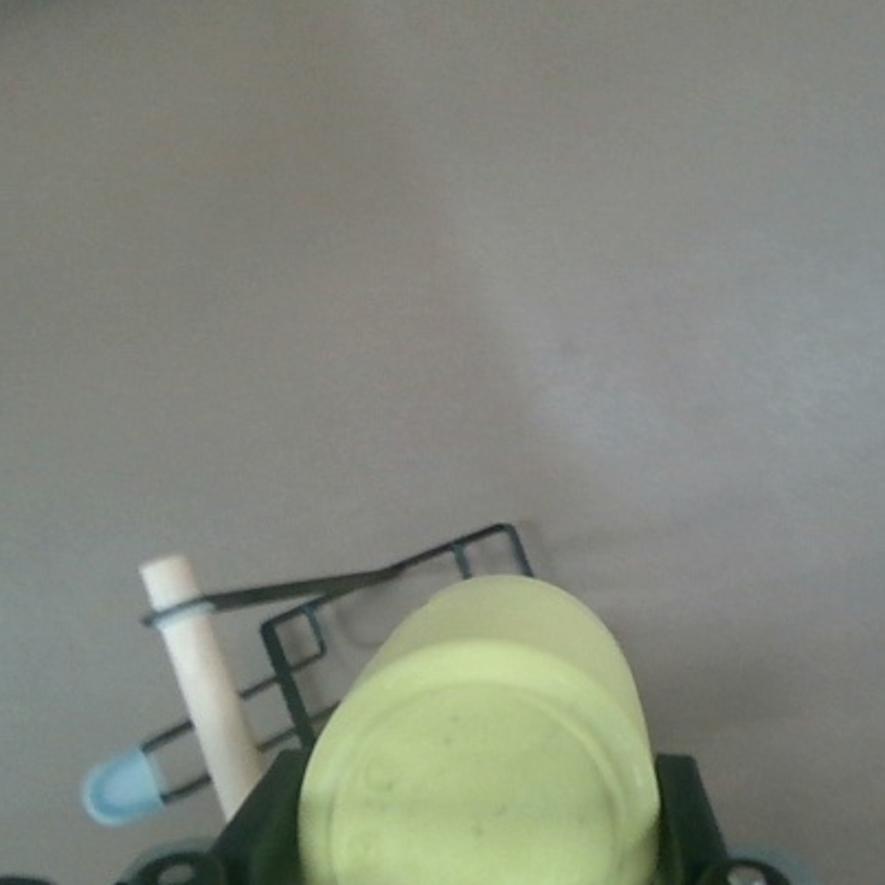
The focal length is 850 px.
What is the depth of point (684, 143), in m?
0.390
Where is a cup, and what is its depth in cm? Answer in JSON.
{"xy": [479, 813], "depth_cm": 13.2}
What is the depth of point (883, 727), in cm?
36.4
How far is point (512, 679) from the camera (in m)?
0.132
